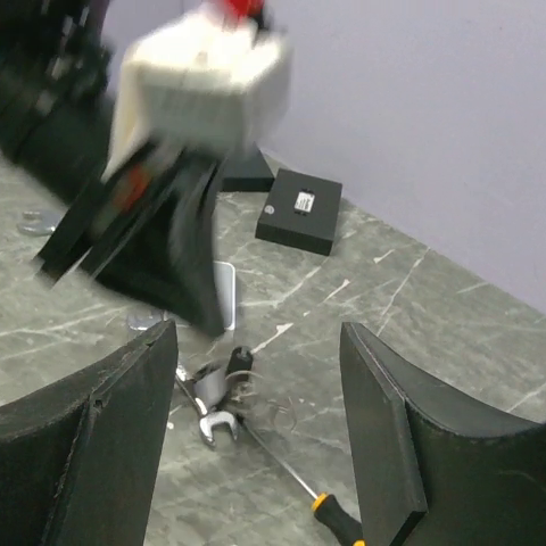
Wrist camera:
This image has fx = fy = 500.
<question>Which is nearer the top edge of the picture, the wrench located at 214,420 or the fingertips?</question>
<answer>The fingertips are closer to the top edge than the wrench located at 214,420.</answer>
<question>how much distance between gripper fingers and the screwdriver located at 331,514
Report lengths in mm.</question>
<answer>approx 273mm</answer>
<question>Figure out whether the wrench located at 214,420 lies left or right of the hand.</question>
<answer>Easy: left.</answer>
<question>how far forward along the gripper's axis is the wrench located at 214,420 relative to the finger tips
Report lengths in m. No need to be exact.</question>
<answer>Close to 0.09m.</answer>
